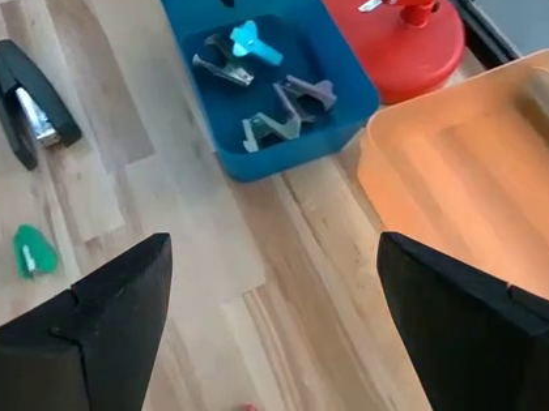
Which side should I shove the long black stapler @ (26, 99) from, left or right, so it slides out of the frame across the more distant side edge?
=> left
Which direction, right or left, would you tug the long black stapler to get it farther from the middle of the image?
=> left
